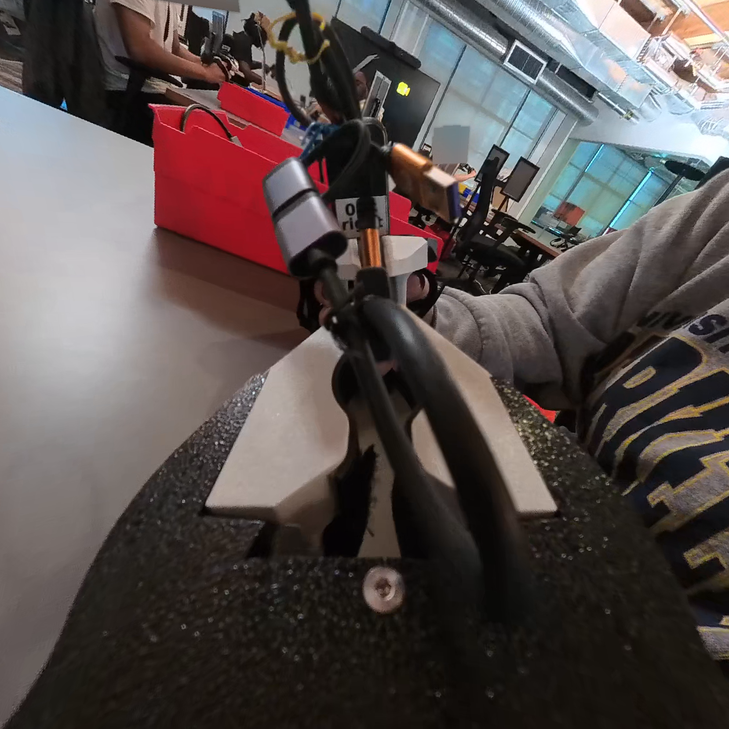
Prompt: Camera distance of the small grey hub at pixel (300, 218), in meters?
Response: 0.096 m

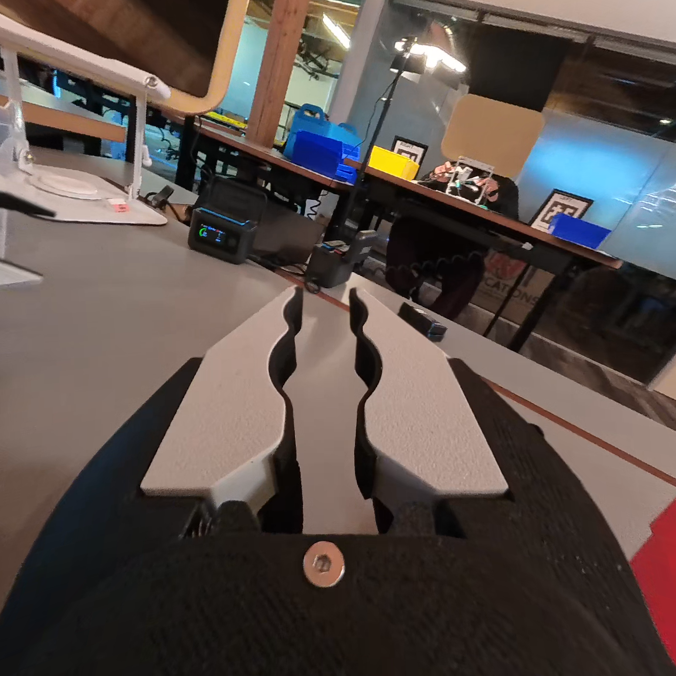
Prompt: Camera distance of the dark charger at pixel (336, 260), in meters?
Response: 0.473 m

